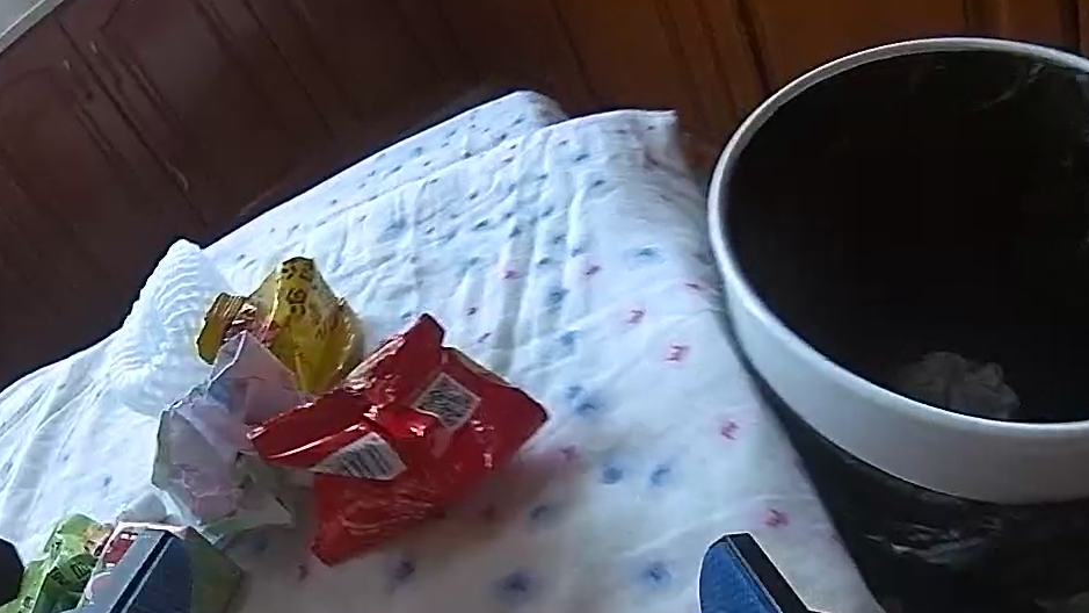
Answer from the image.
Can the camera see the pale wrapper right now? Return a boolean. true
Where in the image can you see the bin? (x=984, y=440)
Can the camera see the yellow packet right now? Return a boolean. true
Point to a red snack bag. (x=403, y=449)
